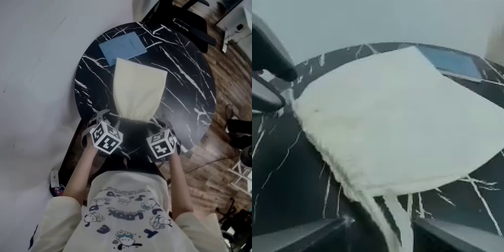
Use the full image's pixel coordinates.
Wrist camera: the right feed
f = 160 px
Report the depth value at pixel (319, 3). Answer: 35.3 cm
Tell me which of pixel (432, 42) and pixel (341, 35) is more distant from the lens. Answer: Pixel (432, 42)
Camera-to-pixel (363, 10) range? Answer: 40.6 cm
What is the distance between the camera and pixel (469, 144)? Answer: 19.7 cm
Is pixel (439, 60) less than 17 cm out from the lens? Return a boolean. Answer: False
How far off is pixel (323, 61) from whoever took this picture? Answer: 37.7 cm
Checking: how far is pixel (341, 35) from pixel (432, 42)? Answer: 33.2 cm
